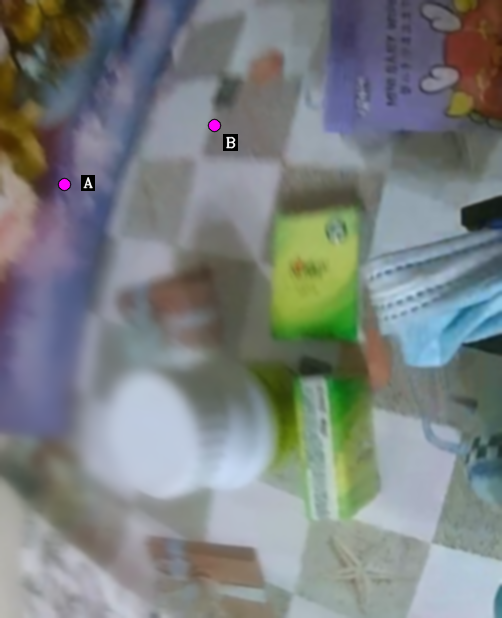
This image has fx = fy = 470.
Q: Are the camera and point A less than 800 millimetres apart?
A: yes
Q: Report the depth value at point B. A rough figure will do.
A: 309 millimetres
